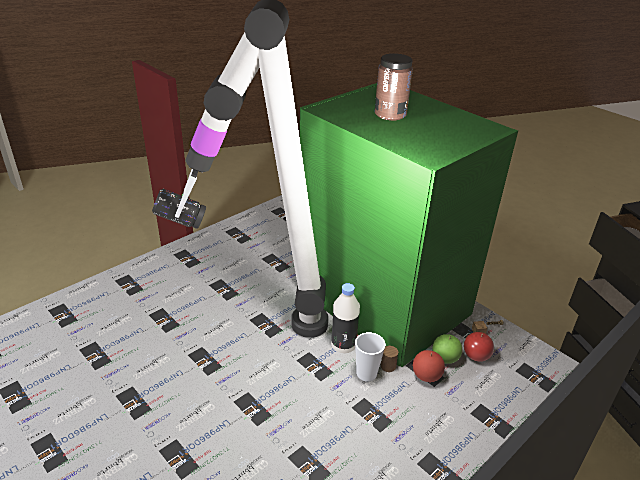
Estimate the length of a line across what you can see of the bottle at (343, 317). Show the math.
Actual size ≈ 6.2 cm
Edge pixels: (333, 317), (358, 319)
Size in the image = √((358 − 333)² + (319 − 317)²) = 25 px
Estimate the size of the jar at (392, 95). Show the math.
Actual size ≈ 14.3 cm
Edge pixels: (390, 119), (396, 54)
Size in the image = √((396 − 390)² + (119 − 54)²) = 65 px
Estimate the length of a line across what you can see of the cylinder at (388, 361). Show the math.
Actual size ≈ 6.5 cm
Edge pixels: (387, 371), (391, 346)
Size in the image = √((391 − 387)² + (371 − 346)²) = 25 px
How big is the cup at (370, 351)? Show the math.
Actual size ≈ 11.4 cm
Edge pixels: (370, 333), (370, 380)
Size in the image = 380 − 333 = 47 px
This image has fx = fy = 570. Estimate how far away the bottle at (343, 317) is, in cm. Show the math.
Depth = focal length × actual size ÷ size in the image = 570 × 6.2 ÷ 25 = 141.4 cm
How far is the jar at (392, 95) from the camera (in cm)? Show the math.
Depth = focal length × actual size ÷ size in the image = 570 × 14.3 ÷ 65 = 125.4 cm
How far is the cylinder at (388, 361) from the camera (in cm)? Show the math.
Depth = focal length × actual size ÷ size in the image = 570 × 6.5 ÷ 25 = 148.2 cm
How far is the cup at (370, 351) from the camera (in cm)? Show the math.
Depth = focal length × actual size ÷ size in the image = 570 × 11.4 ÷ 47 = 138.3 cm
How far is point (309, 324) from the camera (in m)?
1.511
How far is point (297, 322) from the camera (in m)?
1.516
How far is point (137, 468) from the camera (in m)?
1.194
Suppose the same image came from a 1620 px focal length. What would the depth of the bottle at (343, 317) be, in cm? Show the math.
Depth = focal length × actual size ÷ size in the image = 1620 × 6.2 ÷ 25 = 401.8 cm
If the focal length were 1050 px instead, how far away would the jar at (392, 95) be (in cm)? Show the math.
Depth = focal length × actual size ÷ size in the image = 1050 × 14.3 ÷ 65 = 231.0 cm
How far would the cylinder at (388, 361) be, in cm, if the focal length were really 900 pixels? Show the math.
Depth = focal length × actual size ÷ size in the image = 900 × 6.5 ÷ 25 = 234.0 cm
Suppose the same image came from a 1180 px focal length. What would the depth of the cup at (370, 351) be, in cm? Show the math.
Depth = focal length × actual size ÷ size in the image = 1180 × 11.4 ÷ 47 = 286.2 cm
